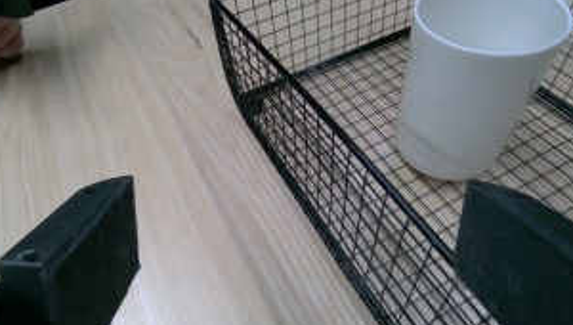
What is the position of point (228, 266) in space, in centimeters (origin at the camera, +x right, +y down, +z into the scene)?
(-3.7, 6.5, 25.8)

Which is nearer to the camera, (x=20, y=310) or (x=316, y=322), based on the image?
(x=20, y=310)

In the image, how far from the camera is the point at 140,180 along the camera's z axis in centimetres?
30.7

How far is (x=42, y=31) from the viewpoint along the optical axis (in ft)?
1.51

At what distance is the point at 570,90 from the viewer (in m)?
0.32

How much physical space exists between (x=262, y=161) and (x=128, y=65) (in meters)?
0.19

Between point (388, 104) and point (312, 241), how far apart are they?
0.13 m

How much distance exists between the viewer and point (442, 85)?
218mm

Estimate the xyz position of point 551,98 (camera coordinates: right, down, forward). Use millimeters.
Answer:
(194, -47, 320)

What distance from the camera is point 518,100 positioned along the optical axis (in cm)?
21.9

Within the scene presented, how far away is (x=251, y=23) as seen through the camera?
0.43 meters

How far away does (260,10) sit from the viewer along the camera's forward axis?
0.44m

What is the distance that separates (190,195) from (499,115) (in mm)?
199

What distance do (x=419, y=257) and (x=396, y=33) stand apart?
8.87 inches

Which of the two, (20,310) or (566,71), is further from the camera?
(566,71)

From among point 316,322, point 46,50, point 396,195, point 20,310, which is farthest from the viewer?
point 46,50

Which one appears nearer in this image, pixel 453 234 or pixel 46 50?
pixel 453 234

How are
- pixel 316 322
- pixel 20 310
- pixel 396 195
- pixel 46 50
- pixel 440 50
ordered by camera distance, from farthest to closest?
pixel 46 50 → pixel 316 322 → pixel 440 50 → pixel 396 195 → pixel 20 310

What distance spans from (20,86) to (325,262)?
348mm

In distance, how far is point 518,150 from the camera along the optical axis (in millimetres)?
294

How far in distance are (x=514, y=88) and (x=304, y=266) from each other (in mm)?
148

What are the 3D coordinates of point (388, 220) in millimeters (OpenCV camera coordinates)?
(63, 36, 262)

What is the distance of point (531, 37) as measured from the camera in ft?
0.78
